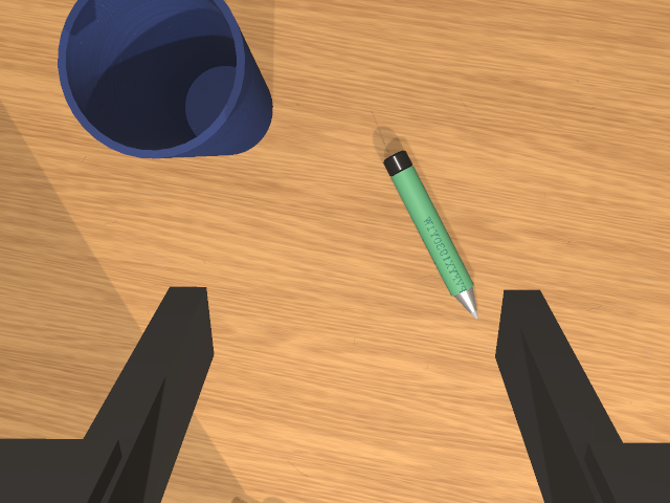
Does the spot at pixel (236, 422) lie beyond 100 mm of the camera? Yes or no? yes
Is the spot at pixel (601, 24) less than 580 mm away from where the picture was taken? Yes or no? yes
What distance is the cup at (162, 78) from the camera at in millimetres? 288 mm
